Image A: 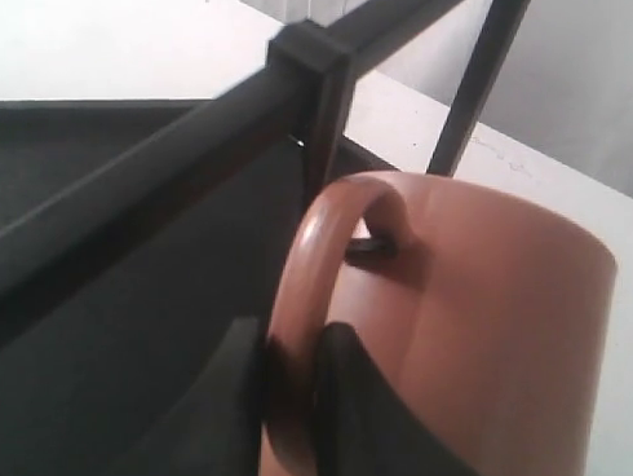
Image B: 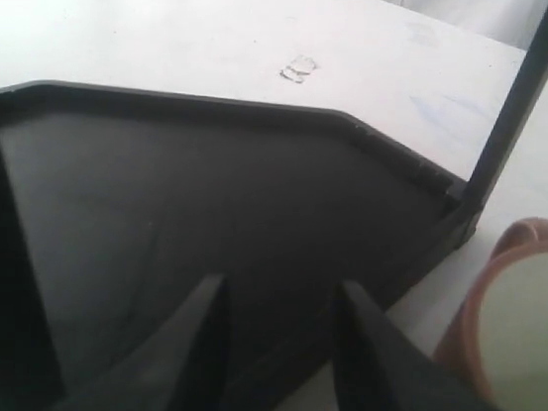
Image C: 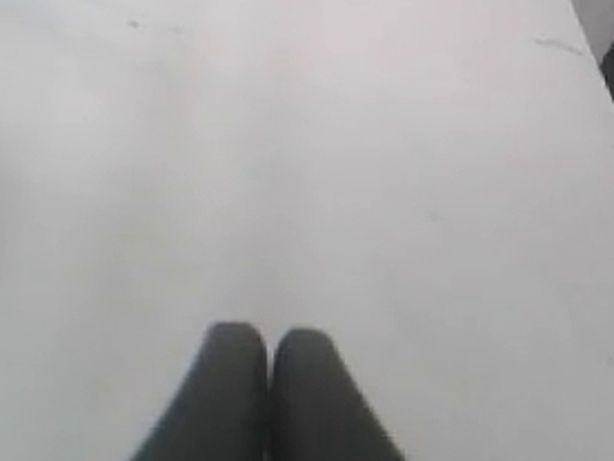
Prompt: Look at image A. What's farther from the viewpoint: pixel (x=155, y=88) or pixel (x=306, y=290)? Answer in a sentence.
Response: Given pixel (x=155, y=88) and pixel (x=306, y=290), the farther one from the lens is pixel (x=155, y=88).

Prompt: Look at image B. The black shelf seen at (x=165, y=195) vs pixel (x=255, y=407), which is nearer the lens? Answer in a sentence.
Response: Comparing how far the black shelf seen at (x=165, y=195) and pixel (x=255, y=407) are from the camera, the nearer is pixel (x=255, y=407).

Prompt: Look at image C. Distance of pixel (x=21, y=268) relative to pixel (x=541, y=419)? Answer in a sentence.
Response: Between pixel (x=541, y=419) and pixel (x=21, y=268), the distance is 6.8 in.

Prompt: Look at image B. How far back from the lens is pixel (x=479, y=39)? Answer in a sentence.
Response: Looking through the camera, pixel (x=479, y=39) is about 19.5 in away.

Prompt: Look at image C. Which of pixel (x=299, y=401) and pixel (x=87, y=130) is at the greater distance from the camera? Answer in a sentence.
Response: Measured from the camera, the farther of pixel (x=299, y=401) and pixel (x=87, y=130) is pixel (x=87, y=130).

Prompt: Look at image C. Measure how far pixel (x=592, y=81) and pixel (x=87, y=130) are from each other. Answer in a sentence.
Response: The actual distance between pixel (x=592, y=81) and pixel (x=87, y=130) is close to 11.5 in.

